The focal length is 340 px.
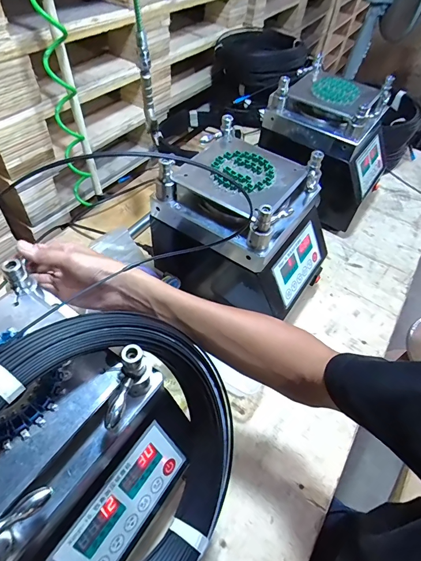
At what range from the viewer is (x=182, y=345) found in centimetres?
37.7

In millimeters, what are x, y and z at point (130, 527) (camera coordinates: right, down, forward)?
(-89, 274, 377)

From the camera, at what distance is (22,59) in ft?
2.15

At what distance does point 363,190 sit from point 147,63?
1.756 feet

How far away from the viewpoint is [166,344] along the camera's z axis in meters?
0.36

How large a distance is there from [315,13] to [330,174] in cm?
153.3

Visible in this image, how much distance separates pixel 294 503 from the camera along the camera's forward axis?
1.679 feet

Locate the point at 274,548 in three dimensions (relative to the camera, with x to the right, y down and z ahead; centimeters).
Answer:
(9.0, 37.4, 47.6)

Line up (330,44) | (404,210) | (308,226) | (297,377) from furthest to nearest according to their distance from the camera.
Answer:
(330,44) → (404,210) → (308,226) → (297,377)

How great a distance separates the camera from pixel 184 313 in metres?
0.41

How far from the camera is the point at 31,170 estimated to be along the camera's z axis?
0.77 metres

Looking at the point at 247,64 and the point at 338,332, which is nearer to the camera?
the point at 338,332

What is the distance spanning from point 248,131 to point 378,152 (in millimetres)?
435

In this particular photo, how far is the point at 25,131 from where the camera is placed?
724 mm

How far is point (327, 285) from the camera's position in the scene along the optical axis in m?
0.78

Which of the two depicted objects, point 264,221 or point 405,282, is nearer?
point 264,221

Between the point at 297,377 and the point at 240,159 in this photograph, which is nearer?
the point at 297,377

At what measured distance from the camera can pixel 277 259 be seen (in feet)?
1.81

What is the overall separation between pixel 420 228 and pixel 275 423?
2.294 ft

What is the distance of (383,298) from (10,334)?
732 millimetres

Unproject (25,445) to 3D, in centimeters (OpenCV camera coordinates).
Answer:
(-15.7, 14.0, 28.8)

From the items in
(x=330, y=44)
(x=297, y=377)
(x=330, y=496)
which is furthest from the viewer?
(x=330, y=44)

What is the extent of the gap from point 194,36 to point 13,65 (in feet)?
2.03
